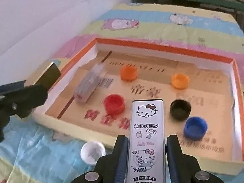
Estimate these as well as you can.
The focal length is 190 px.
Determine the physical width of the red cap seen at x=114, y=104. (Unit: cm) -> My estimate is 3 centimetres.
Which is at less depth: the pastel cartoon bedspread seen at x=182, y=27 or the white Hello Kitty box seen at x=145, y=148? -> That's the white Hello Kitty box.
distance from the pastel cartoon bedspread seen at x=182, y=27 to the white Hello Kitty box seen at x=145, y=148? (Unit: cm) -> Looks like 48 centimetres.
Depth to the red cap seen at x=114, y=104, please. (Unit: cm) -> Estimated at 27 centimetres.
